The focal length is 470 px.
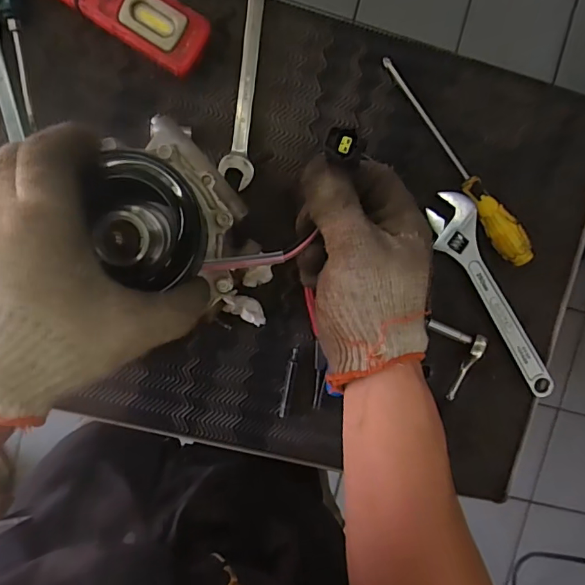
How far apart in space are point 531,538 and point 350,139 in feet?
5.931

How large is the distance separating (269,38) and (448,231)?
0.266 m

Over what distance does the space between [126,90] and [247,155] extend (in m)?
0.131

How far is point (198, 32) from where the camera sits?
1.409 feet

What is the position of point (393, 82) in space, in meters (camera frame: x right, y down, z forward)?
(0.103, -0.215, 0.478)

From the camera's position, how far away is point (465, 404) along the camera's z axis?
52.2 centimetres

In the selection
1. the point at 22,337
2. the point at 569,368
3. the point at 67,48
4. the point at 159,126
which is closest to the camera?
the point at 22,337

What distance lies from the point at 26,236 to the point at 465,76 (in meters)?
0.444

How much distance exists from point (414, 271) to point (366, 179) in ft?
0.230

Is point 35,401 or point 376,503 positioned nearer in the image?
point 35,401

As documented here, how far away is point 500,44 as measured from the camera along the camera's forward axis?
54.23 inches

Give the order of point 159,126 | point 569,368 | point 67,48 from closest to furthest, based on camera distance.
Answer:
point 159,126 < point 67,48 < point 569,368

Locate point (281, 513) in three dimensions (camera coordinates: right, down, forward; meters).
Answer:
(-0.010, 0.200, 0.424)

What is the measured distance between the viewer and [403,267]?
0.941ft

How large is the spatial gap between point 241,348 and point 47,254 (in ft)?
0.919

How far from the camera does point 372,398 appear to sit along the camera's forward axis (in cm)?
30.0

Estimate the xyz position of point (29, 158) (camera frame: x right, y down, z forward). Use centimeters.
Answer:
(-13.2, -6.7, 23.5)

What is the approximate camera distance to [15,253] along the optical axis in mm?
223

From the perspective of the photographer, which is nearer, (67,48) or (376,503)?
(376,503)

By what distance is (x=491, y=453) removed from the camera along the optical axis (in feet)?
1.747

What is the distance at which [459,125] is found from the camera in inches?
19.45

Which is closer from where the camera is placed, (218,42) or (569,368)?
(218,42)

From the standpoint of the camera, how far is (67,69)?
450 mm
